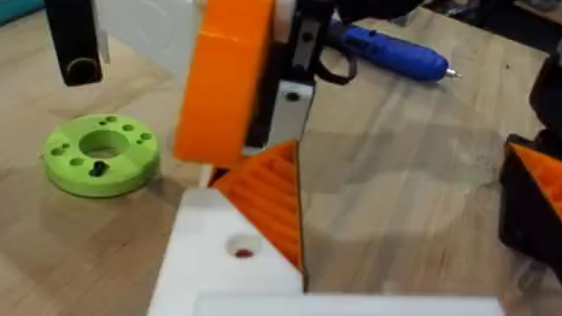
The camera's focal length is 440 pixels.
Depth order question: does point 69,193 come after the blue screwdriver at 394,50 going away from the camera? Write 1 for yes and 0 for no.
0
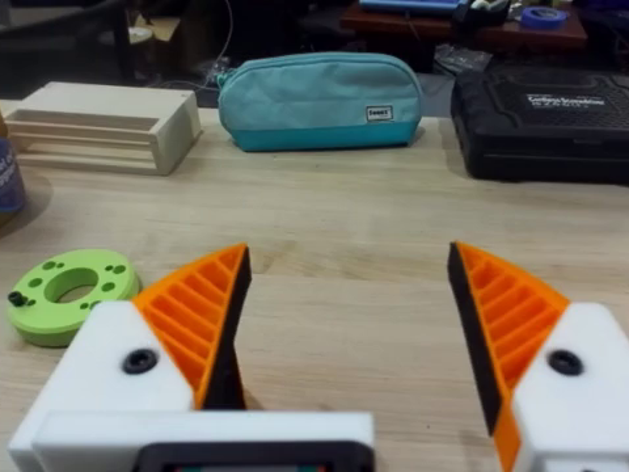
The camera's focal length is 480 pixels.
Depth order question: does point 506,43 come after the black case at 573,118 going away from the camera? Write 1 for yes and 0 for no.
1
